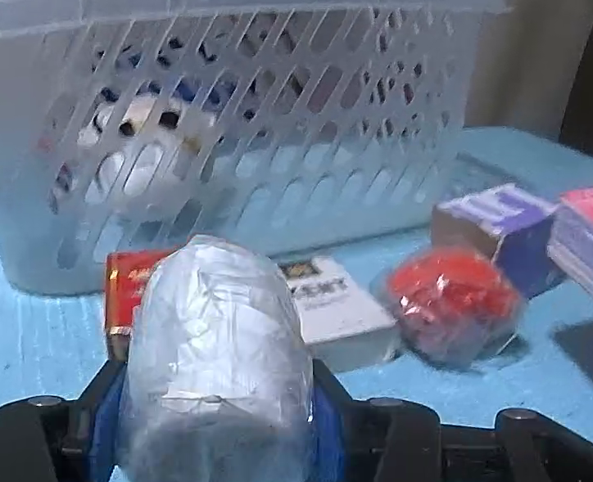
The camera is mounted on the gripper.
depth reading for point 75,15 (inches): 7.4
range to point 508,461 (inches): 3.2
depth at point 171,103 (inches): 9.0
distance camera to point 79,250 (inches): 9.5
